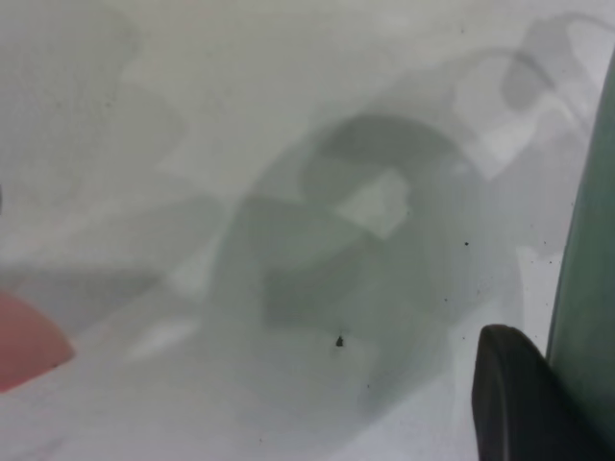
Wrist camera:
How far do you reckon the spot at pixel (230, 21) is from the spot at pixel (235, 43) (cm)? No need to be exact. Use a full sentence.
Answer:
From the spot at pixel (230, 21) to the spot at pixel (235, 43) it is 1 cm.
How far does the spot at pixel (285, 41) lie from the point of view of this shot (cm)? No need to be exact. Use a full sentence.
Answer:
The spot at pixel (285, 41) is at a depth of 30 cm.
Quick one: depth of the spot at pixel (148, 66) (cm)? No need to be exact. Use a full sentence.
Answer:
The spot at pixel (148, 66) appears at a camera distance of 27 cm.
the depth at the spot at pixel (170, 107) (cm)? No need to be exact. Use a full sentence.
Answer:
The spot at pixel (170, 107) lies at roughly 27 cm from the camera.
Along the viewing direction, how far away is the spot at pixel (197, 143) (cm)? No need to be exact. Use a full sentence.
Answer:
The camera is separated from the spot at pixel (197, 143) by 28 cm.
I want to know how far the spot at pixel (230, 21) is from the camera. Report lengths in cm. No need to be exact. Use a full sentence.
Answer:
In this image, the depth of the spot at pixel (230, 21) is roughly 29 cm.
